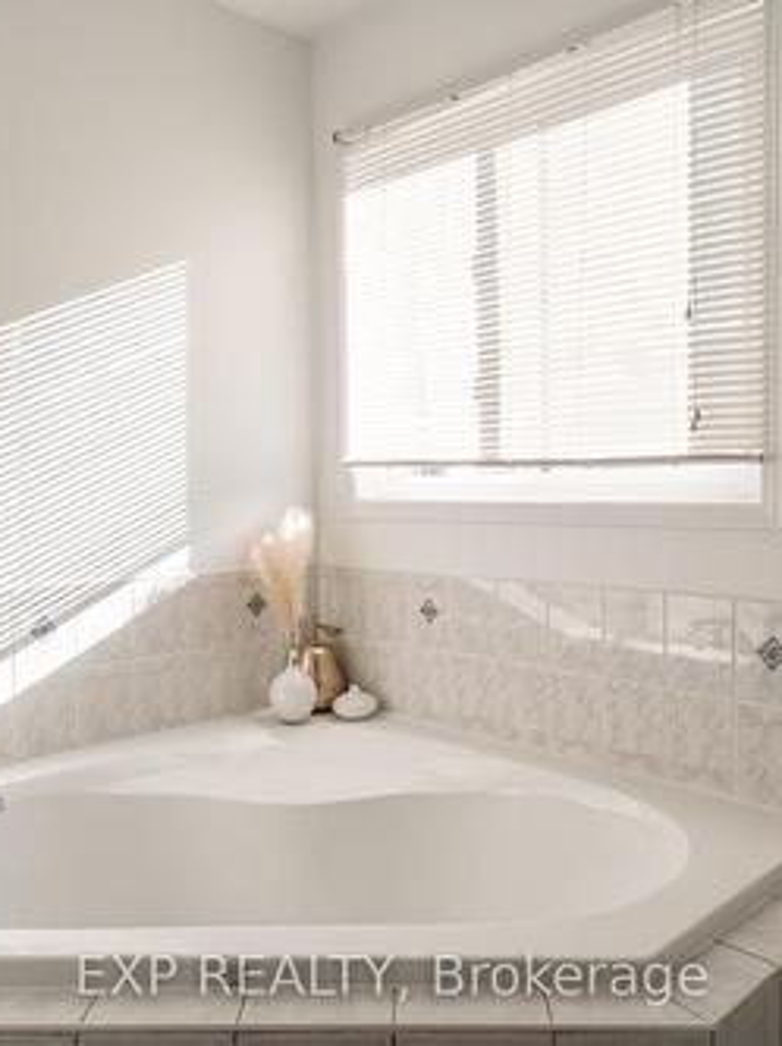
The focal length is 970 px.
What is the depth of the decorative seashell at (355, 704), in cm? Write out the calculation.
Opposite edges: (331, 703), (380, 703)
Actual size: about 13.1 cm
Size in pixels = 380 - 331 = 49 px
Depth = focal length * actual size / size in pixels = 970 * 13.1 / 49 = 259.3 cm
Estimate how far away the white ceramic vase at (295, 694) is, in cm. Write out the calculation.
Opposite edges: (292, 665), (292, 723)
Actual size: about 15.6 cm
Size in pixels = 723 - 665 = 58 px
Depth = focal length * actual size / size in pixels = 970 * 15.6 / 58 = 260.9 cm
